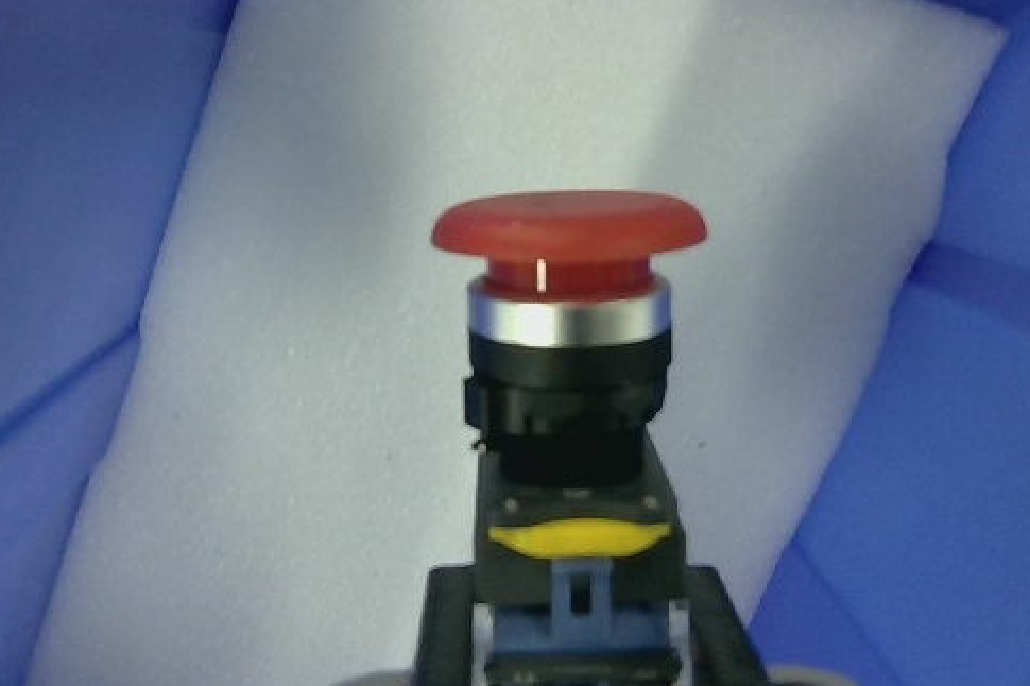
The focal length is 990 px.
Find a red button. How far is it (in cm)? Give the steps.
Pixel: (582, 247)
Endpoints: (436, 245), (691, 245)
Size in the image = 691 − 436 = 255 px
Actual size ≈ 3.7 cm
Distance from the camera = focal length × actual size / size in the image = 990 × 3.7 / 255 = 14.4 cm
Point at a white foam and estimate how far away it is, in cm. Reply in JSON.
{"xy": [478, 15], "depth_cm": 23.0}
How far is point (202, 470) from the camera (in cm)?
24.5
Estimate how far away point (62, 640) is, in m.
0.250
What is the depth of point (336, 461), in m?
0.247
